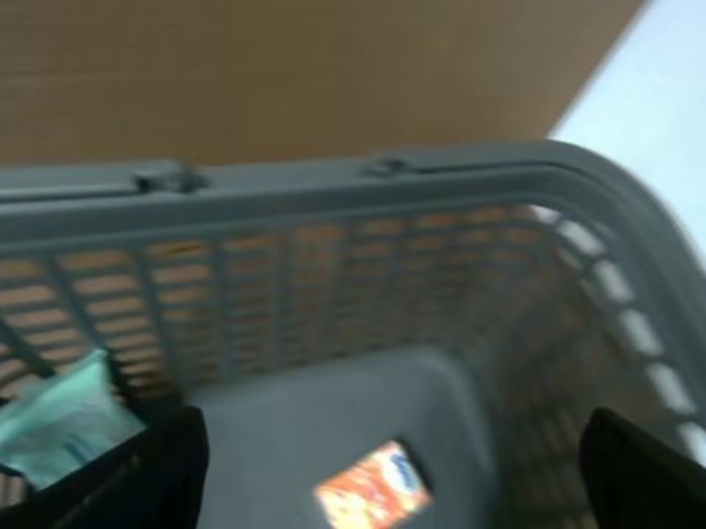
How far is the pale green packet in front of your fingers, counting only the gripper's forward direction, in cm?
14.4cm
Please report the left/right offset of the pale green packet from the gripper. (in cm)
left by 19.7cm
